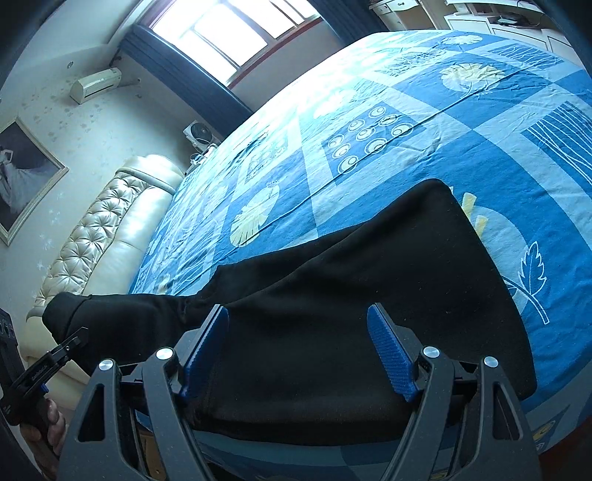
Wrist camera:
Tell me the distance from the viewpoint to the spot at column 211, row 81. 2127 millimeters
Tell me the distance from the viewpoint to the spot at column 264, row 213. 373 millimeters
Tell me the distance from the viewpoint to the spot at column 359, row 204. 239 millimeters
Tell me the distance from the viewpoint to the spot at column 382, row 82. 376 millimeters
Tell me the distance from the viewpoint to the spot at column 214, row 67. 2173 millimeters
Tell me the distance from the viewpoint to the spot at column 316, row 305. 174 millimeters
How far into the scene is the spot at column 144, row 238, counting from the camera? 1220 millimeters
